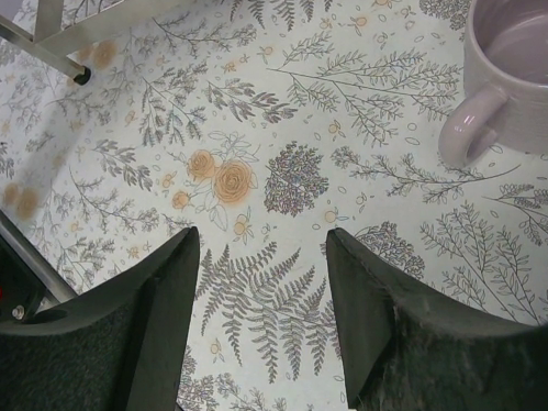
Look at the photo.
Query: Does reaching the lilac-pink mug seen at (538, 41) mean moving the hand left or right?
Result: From what I can see, right.
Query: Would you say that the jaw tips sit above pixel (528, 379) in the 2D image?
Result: Yes.
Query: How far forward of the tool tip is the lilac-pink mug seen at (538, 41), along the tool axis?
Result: 181 millimeters more.
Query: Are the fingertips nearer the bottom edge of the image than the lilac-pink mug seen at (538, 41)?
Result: Yes.
